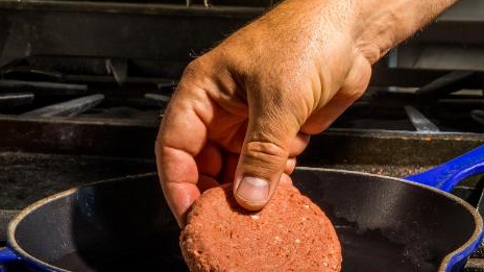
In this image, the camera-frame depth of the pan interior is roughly 117.1 centimetres.
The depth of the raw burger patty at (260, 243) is 109.6 centimetres.
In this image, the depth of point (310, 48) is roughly 110.2 centimetres.
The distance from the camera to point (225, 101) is 112.4 centimetres.
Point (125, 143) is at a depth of 140.6 centimetres.
